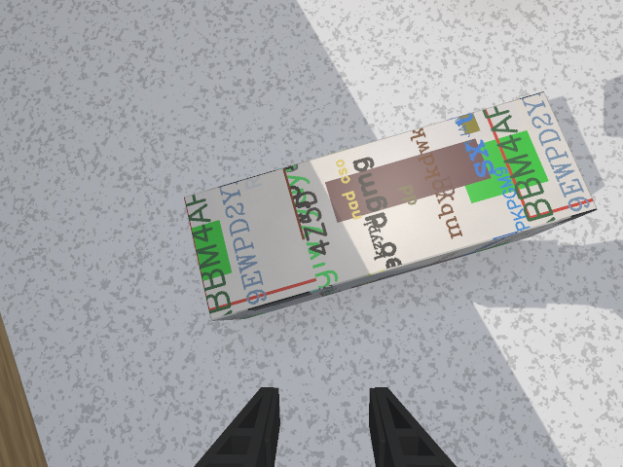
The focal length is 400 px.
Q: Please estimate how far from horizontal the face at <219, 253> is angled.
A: 0°.
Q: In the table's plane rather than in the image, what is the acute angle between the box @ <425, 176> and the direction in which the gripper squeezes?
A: 15°.
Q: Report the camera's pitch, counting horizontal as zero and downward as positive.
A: 78°.
